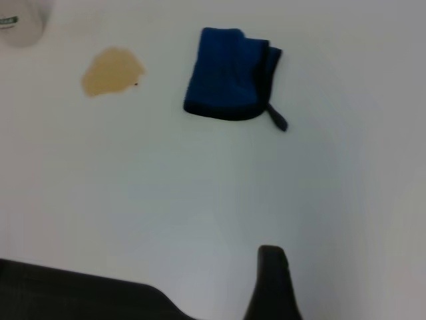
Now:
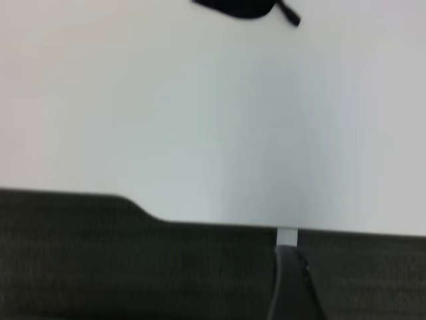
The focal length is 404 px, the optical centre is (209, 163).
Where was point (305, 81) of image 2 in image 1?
[342, 187]
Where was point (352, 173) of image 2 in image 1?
[388, 288]
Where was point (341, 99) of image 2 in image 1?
[379, 209]
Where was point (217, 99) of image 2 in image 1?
[253, 196]
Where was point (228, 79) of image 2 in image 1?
[266, 177]
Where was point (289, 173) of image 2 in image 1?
[323, 281]
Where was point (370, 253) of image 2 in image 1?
out of view
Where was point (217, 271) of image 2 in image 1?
out of view
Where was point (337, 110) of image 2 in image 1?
[374, 219]
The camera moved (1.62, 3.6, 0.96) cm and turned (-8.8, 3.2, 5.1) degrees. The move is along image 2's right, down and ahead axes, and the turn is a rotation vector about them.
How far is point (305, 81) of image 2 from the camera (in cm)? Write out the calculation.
Match in image 1: (342, 187)
Lens distortion: small
With the camera's turn undone = (342, 187) rotated by (8.8, -3.2, -5.1) degrees = (317, 114)
Shift in y = 114 − 81 = 33 px
Pixels from centre = 114 − 163 = -49 px
Depth = (focal length × move down − pixels from centre × move ahead) / shift = (404 × 3.6 − (-49) × 0.96) / 33 = (1454.4 − (-47.04)) / 33 = 1501.44 / 33 = 45.5 cm
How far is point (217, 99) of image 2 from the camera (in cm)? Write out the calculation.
Match in image 1: (253, 196)
Lens distortion: small
With the camera's turn undone = (253, 196) rotated by (8.8, -3.2, -5.1) degrees = (230, 131)
Shift in y = 131 − 99 = 32 px
Pixels from centre = 131 − 163 = -32 px
Depth = (focal length × move down − pixels from centre × move ahead) / shift = (404 × 3.6 − (-32) × 0.96) / 32 = (1454.4 − (-30.72)) / 32 = 1485.12 / 32 = 46.4 cm
